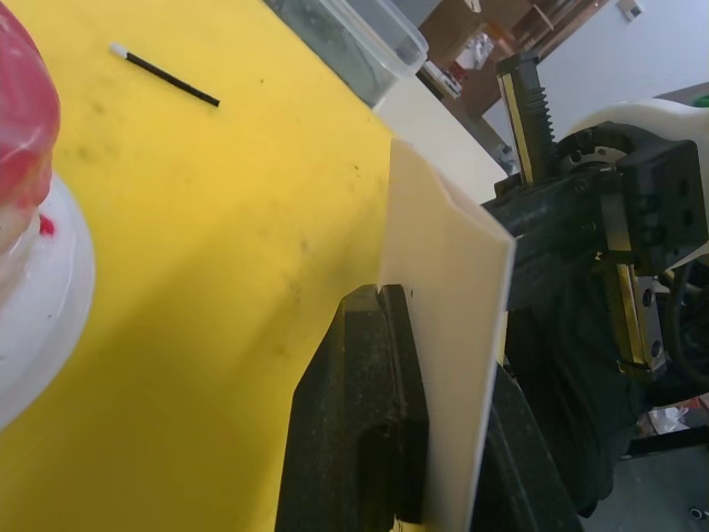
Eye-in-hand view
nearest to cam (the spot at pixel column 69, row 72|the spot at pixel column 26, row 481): The spot at pixel column 26, row 481
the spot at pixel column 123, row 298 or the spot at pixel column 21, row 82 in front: The spot at pixel column 21, row 82
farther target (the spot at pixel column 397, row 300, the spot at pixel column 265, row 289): The spot at pixel column 265, row 289
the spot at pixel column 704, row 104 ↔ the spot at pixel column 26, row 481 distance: 9.2 inches
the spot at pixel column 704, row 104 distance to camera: 6.0 inches
